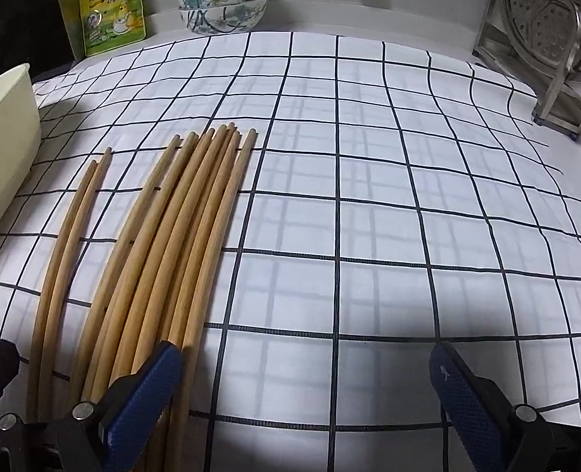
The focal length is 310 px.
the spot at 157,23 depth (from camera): 40.1 cm
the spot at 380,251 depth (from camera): 15.1 cm
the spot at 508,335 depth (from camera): 12.0 cm
